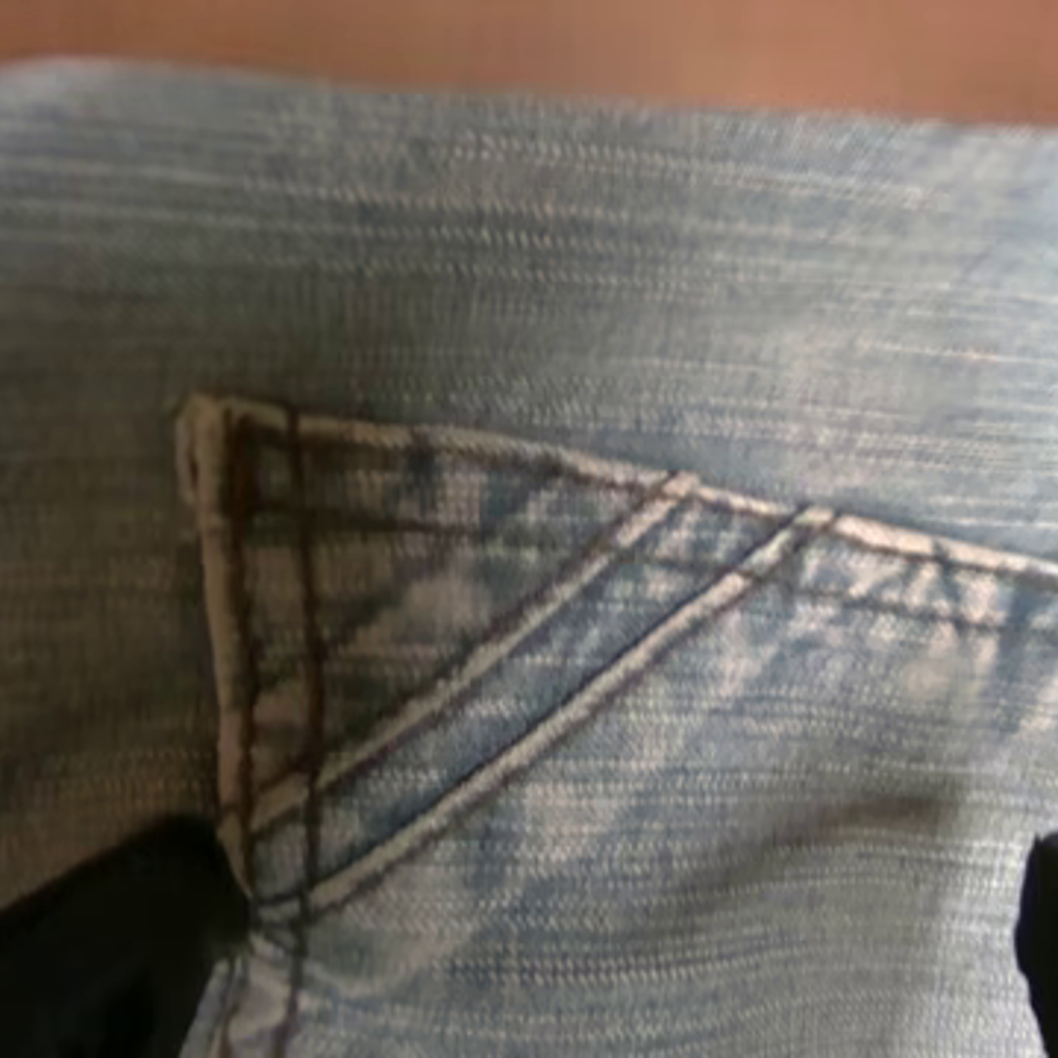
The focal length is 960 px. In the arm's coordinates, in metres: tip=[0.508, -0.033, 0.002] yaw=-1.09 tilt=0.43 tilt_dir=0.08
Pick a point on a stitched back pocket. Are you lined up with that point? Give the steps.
Stitched back pocket: at (668, 730)
Going straight down, the gripper lands at: (595, 825)
Offset right in the picture ≈ 0.009 m
Offset up in the picture ≈ 0.011 m
Picture right, in the arm's axes = (cos(yaw), sin(yaw)) = (cos(-1.09), sin(-1.09)) = (0.462, -0.887)
Picture up, in the arm's axes = (-sin(yaw), cos(yaw)) = (0.887, 0.462)
Move = offset right × picture right + offset up × picture up = 0.009 × (0.462, -0.887) + 0.011 × (0.887, 0.462) = (0.014, -0.003) m
New position = tip + move = (0.508, -0.033) + (0.014, -0.003) = (0.522, -0.036) m
Length of the move = √(0.014² + (-0.003)²) = 0.014 m
Lined up (within 0.02 m)? 0.014 < 0.02, so yes
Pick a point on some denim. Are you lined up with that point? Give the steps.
Denim: at (909, 489)
Going straight down, the gripper lands at: (595, 825)
Offset right in the picture ≈ 0.037 m
Offset up in the picture ≈ 0.038 m
Picture right, in the arm's axes = (cos(yaw), sin(yaw)) = (cos(-1.09), sin(-1.09)) = (0.462, -0.887)
Picture up, in the arm's axes = (-sin(yaw), cos(yaw)) = (0.887, 0.462)
Move = offset right × picture right + offset up × picture up = 0.037 × (0.462, -0.887) + 0.038 × (0.887, 0.462) = (0.051, -0.015) m
New position = tip + move = (0.508, -0.033) + (0.051, -0.015) = (0.559, -0.048) m
Length of the move = √(0.051² + (-0.015)²) = 0.053 m
Lined up (within 0.02 m)? 0.053 ≥ 0.02, so no
